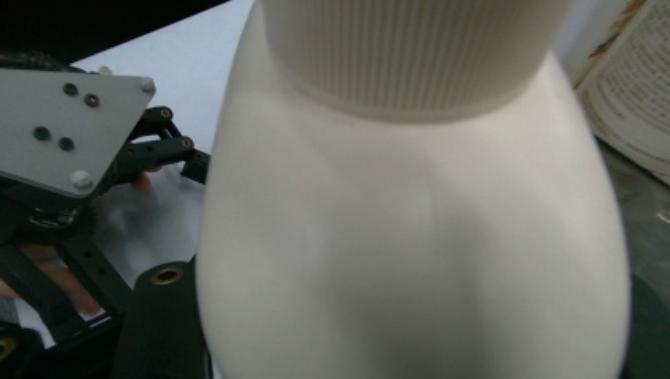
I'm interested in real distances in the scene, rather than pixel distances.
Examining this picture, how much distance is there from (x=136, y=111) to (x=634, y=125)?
221 mm

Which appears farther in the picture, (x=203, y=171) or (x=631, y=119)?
(x=203, y=171)

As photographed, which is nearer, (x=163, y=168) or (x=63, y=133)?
(x=63, y=133)

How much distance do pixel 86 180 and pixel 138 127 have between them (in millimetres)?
93

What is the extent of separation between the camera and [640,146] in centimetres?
15.7

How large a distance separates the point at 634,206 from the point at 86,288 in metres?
0.266

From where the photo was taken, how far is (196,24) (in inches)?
13.75

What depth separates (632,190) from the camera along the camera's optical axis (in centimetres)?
16.6

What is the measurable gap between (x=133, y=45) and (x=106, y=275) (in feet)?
0.876

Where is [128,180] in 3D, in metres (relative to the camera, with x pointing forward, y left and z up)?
(0.214, 0.129, 0.005)

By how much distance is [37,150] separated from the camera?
11.8 centimetres

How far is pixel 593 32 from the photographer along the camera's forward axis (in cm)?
16.7

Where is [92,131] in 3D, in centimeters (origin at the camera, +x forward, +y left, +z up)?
(13.1, 9.3, 2.2)

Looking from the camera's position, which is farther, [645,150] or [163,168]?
[163,168]

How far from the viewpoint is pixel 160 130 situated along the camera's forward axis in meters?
0.216

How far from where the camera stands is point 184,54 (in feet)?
1.070

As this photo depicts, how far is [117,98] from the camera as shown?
0.463 feet
